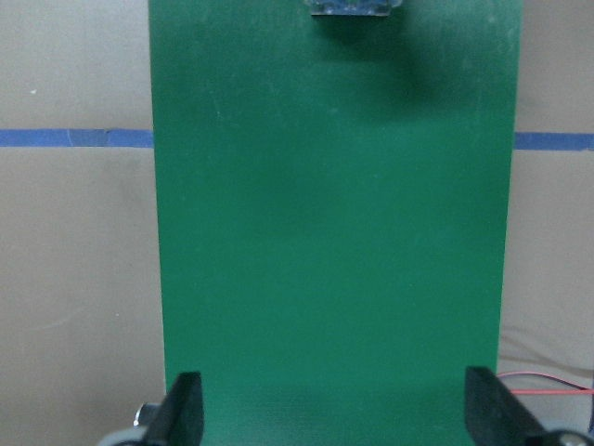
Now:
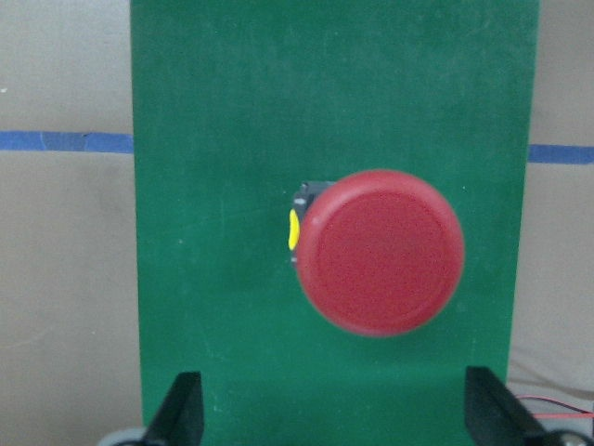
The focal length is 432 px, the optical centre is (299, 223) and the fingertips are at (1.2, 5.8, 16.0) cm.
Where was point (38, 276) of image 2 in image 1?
[65, 262]
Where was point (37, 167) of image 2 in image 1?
[64, 162]
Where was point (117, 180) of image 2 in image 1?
[138, 172]
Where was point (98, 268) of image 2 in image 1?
[121, 255]
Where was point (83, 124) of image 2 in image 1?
[106, 121]
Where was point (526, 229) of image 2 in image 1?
[519, 215]
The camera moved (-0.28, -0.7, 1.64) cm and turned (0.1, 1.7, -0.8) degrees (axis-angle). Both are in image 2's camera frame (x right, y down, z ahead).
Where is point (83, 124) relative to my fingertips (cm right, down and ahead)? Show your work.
In image 1: (106, 121)
Lens distortion: small
Without the rotation = (106, 121) rotated by (-0.1, -1.7, 0.8) degrees = (92, 118)
Disparity in x = 92 - 83 = 9 px, too small to triangulate
Estimated depth ≈ 22.8 cm
Right of the camera = (x - centre x) · depth / focal length = (83 - 299) · 22.8 / 432 = -11.4 cm
Down from the camera = (y - centre y) · depth / focal length = (124 - 223) · 22.8 / 432 = -5.2 cm
From the fingertips = (right, down, depth) - fingertips = (-11.4, -5.2, 22.8) - (1.2, 5.8, 16.0) = (-12.6, -11.0, 6.8) cm
Between the fingers? no
